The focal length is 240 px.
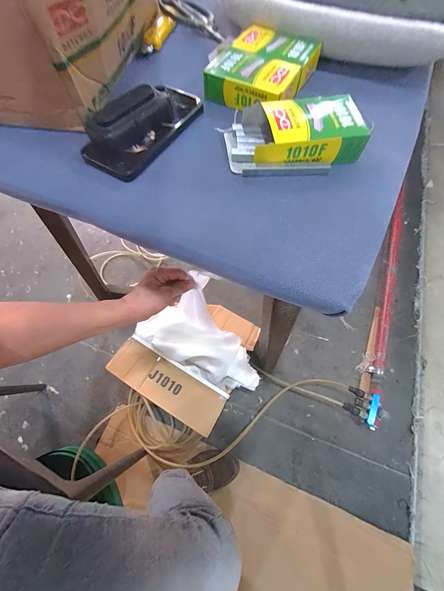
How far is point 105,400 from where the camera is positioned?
884 millimetres

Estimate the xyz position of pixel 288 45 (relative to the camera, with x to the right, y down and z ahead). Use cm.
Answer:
(9.4, -35.0, 33.6)

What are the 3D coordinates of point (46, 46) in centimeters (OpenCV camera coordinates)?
(-18.6, -26.4, 25.4)

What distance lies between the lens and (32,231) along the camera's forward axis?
1.20 meters

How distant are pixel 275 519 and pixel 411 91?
1.03 m

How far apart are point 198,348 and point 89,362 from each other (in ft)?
1.61

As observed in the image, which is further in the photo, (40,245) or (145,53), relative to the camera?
(40,245)

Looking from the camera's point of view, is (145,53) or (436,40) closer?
(436,40)

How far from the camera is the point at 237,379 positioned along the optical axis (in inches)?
29.52

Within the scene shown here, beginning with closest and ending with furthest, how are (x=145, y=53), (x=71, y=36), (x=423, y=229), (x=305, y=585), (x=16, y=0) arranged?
(x=16, y=0)
(x=71, y=36)
(x=145, y=53)
(x=305, y=585)
(x=423, y=229)

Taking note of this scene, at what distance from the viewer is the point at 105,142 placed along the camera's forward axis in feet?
0.95

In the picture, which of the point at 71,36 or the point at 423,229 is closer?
the point at 71,36

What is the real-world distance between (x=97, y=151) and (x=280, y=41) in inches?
12.00

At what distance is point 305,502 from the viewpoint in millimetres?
724

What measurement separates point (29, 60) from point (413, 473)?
4.117 feet

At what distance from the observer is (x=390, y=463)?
772 millimetres

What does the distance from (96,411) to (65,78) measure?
93.7cm

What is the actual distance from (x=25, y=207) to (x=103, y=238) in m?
0.48

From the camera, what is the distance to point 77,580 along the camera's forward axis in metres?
0.29

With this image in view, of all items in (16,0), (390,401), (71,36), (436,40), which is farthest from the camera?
(390,401)

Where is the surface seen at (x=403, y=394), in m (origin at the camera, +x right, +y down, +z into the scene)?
(0.639, 0.349, 0.845)

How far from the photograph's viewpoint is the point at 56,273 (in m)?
1.11

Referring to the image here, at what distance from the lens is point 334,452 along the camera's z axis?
2.575 feet
